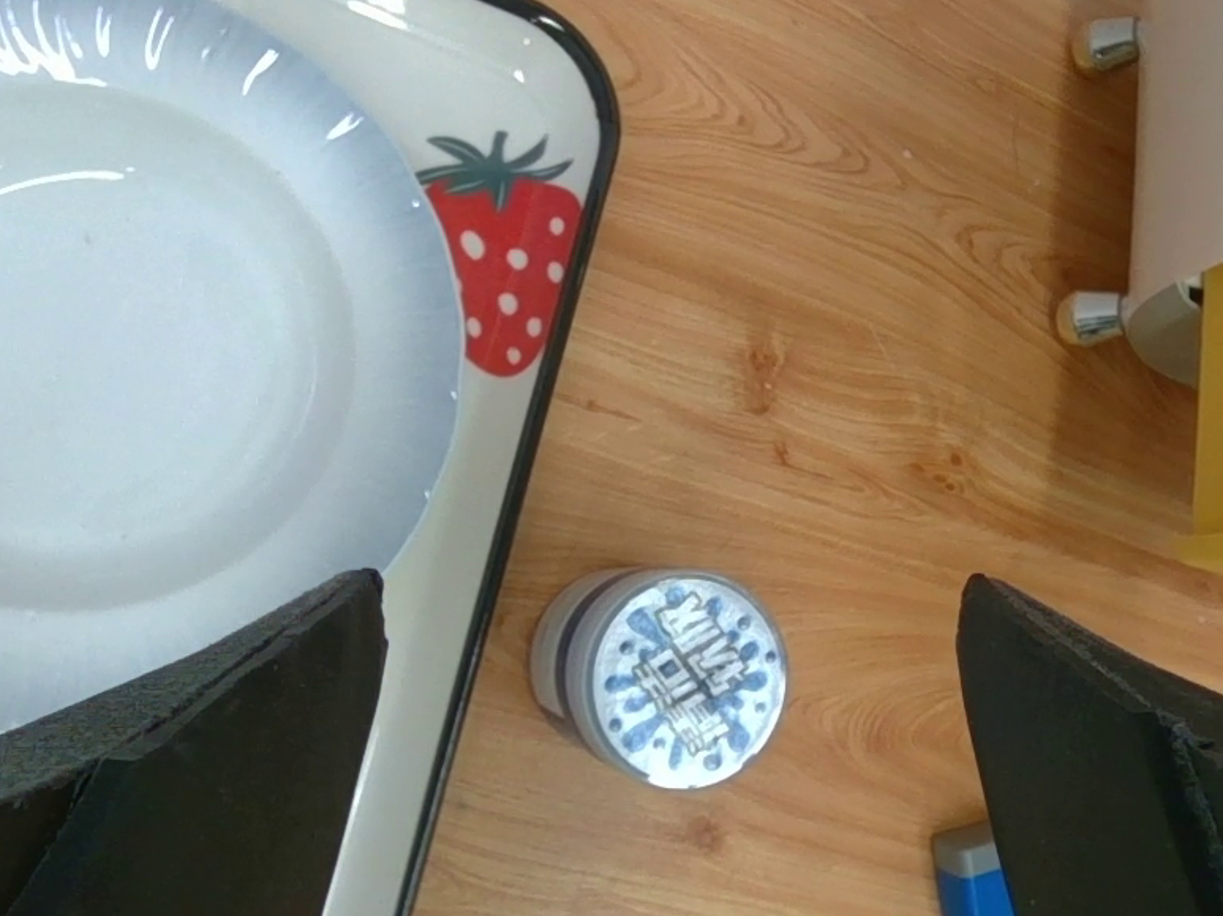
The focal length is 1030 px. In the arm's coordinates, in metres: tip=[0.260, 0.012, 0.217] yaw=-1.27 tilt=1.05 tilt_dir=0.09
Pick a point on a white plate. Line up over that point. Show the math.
White plate: at (60, 324)
Going straight down, the gripper lands at: (460, 606)
Error right in the picture: about -0.121 m
Error up in the picture: about 0.080 m
Picture right, in the arm's axes = (cos(yaw), sin(yaw)) = (cos(-1.27), sin(-1.27)) = (0.296, -0.955)
Picture up, in the arm's axes = (-sin(yaw), cos(yaw)) = (0.955, 0.296)
Move = error right * picture right + error up * picture up = -0.121 * (0.296, -0.955) + 0.080 * (0.955, 0.296) = (0.041, 0.139) m
New position = tip + move = (0.260, 0.012) + (0.041, 0.139) = (0.301, 0.151) m
Distance to move = sqrt(0.041^2 + 0.139^2) = 0.145 m
Already lined up (within 0.02 m)? 0.145 >= 0.02, so no
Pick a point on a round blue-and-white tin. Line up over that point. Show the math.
Round blue-and-white tin: at (656, 637)
Going straight down, the gripper lands at: (460, 606)
Error right in the picture: about 0.048 m
Error up in the picture: about -0.008 m
Picture right, in the arm's axes = (cos(yaw), sin(yaw)) = (cos(-1.27), sin(-1.27)) = (0.296, -0.955)
Picture up, in the arm's axes = (-sin(yaw), cos(yaw)) = (0.955, 0.296)
Move = error right * picture right + error up * picture up = 0.048 * (0.296, -0.955) + (-0.008) * (0.955, 0.296) = (0.007, -0.048) m
New position = tip + move = (0.260, 0.012) + (0.007, -0.048) = (0.267, -0.036) m
Distance to move = sqrt(0.007^2 + (-0.048)^2) = 0.049 m
Already lined up (within 0.02 m)? 0.049 >= 0.02, so no
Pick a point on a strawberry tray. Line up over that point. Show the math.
Strawberry tray: at (481, 84)
Going straight down, the gripper lands at: (460, 606)
Error right in the picture: about 0.000 m
Error up in the picture: about 0.181 m
Picture right, in the arm's axes = (cos(yaw), sin(yaw)) = (cos(-1.27), sin(-1.27)) = (0.296, -0.955)
Picture up, in the arm's axes = (-sin(yaw), cos(yaw)) = (0.955, 0.296)
Move = error right * picture right + error up * picture up = 0.000 * (0.296, -0.955) + 0.181 * (0.955, 0.296) = (0.173, 0.054) m
New position = tip + move = (0.260, 0.012) + (0.173, 0.054) = (0.433, 0.066) m
Distance to move = sqrt(0.173^2 + 0.054^2) = 0.181 m
Already lined up (within 0.02 m)? 0.181 >= 0.02, so no
